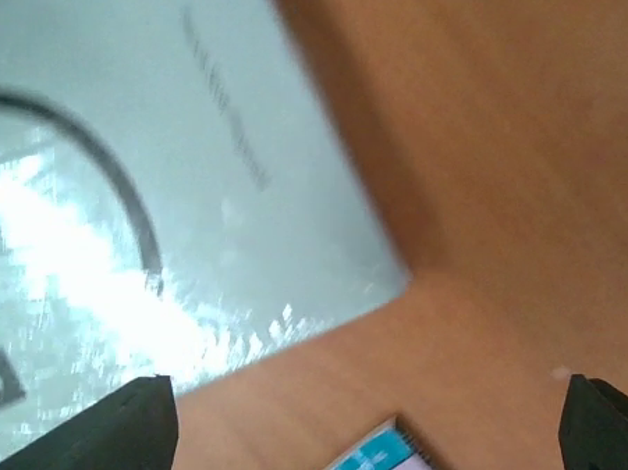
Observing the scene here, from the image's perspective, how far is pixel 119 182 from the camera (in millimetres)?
158

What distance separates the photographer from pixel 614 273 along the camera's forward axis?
0.156 m

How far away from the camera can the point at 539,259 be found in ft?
0.524

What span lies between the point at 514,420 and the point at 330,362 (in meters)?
0.061

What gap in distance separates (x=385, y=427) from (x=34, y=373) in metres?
0.108

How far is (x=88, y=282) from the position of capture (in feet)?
0.537

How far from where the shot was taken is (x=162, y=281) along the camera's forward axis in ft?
0.524

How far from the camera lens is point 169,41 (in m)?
0.150

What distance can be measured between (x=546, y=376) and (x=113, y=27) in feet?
0.533

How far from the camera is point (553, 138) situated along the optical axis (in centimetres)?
15.4

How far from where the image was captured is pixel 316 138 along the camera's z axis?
148 mm

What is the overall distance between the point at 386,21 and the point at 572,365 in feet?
0.389

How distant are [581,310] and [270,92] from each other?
4.41 inches

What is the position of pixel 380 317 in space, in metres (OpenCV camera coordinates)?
(0.021, 0.026, 0.171)

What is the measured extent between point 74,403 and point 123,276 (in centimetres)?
4.3

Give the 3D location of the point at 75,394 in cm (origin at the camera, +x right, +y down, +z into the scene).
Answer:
(-7.0, 4.7, 17.0)

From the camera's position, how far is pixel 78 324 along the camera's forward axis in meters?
0.166

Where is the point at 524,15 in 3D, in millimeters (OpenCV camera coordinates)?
(61, -63, 150)
